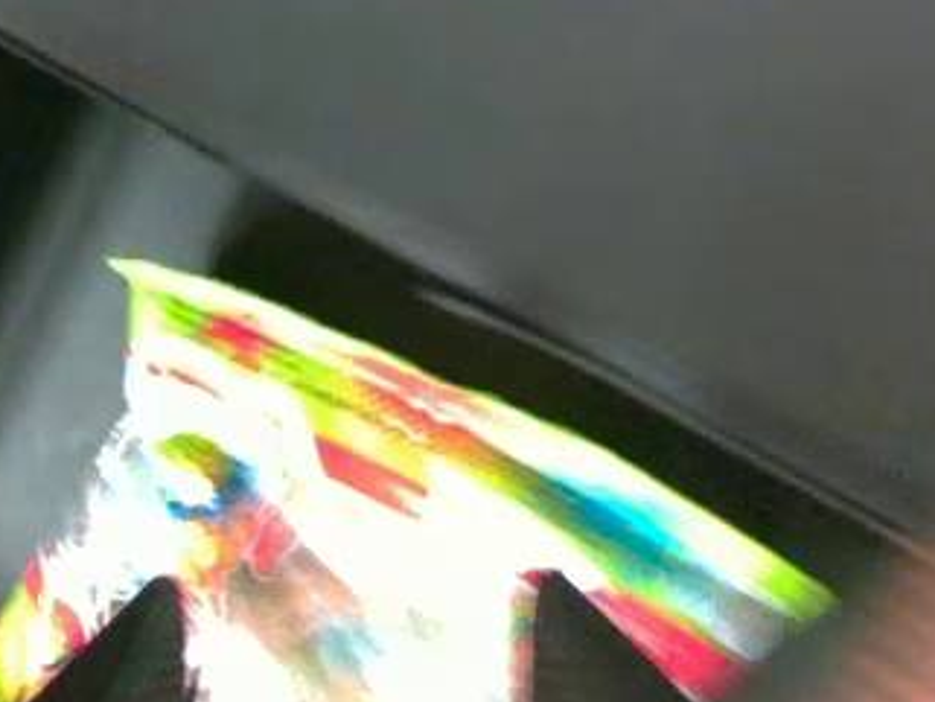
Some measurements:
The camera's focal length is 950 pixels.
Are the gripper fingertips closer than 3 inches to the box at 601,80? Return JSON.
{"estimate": false}

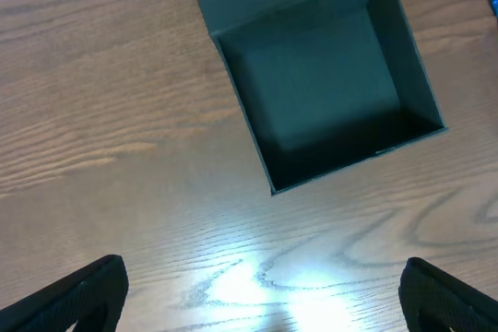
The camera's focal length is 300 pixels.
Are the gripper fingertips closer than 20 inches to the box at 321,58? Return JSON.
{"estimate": true}

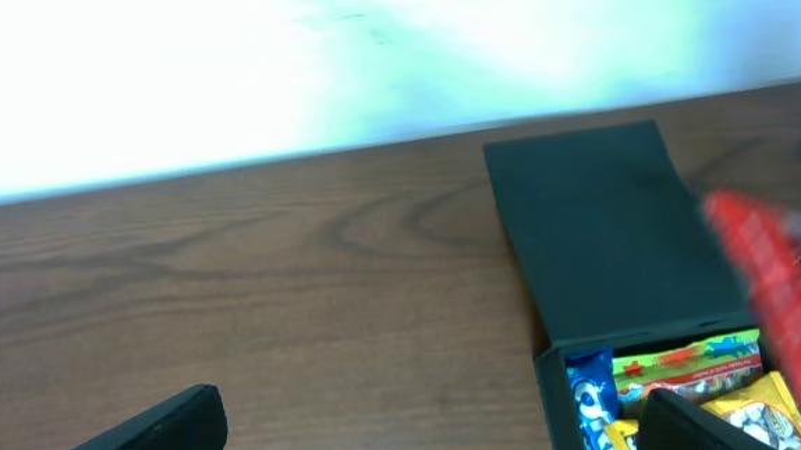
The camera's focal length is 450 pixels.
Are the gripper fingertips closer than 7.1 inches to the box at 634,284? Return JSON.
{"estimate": false}

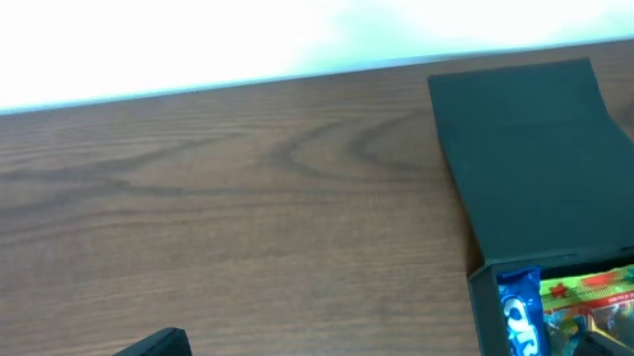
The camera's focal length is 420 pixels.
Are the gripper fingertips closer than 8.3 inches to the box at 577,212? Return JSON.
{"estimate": false}

